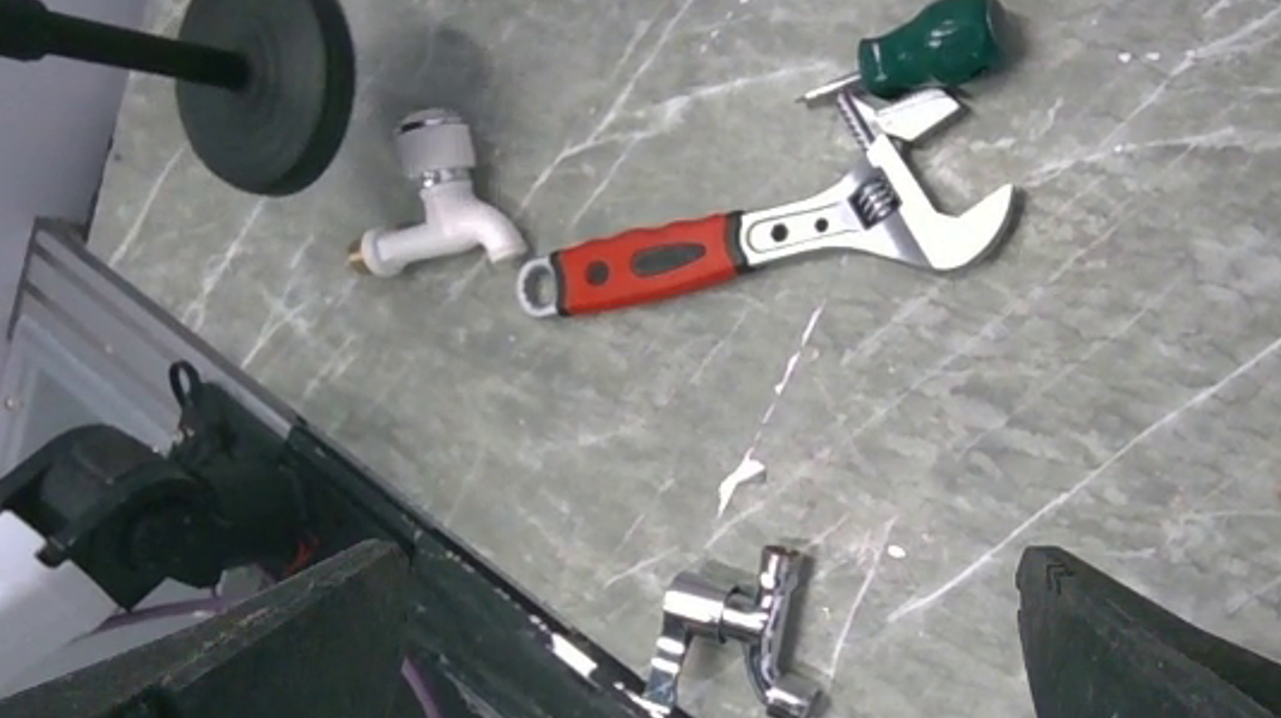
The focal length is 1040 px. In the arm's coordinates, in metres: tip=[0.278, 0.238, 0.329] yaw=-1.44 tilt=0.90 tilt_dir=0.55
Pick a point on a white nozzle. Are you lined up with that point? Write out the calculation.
White nozzle: at (463, 223)
Spot straight below the gripper: (1088, 427)
Error right in the image ≈ -0.307 m
Error up in the image ≈ 0.098 m
Image right, in the arm's axes = (cos(yaw), sin(yaw)) = (cos(-1.44), sin(-1.44)) = (0.130, -0.991)
Image up, in the arm's axes = (-sin(yaw), cos(yaw)) = (0.991, 0.130)
Move = error right × image right + error up × image up = -0.307 × (0.130, -0.991) + 0.098 × (0.991, 0.130) = (0.057, 0.317) m
Target = tip + move = (0.278, 0.238) + (0.057, 0.317) = (0.335, 0.555) m
Distance to move = √(0.057² + 0.317²) = 0.322 m
Lined up (within 0.02 m)? 0.322 ≥ 0.02, so no
